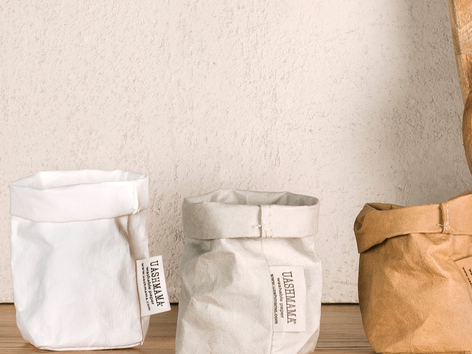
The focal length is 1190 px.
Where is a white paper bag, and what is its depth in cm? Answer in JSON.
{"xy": [78, 257], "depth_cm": 73.6}
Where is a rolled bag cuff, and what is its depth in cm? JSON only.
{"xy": [78, 201], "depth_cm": 73.7}
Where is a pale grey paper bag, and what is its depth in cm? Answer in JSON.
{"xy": [249, 279], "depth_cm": 69.0}
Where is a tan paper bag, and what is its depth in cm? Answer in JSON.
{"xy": [427, 278], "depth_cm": 71.6}
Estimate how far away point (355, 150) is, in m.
0.856
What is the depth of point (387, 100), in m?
0.856
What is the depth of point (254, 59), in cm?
85.6
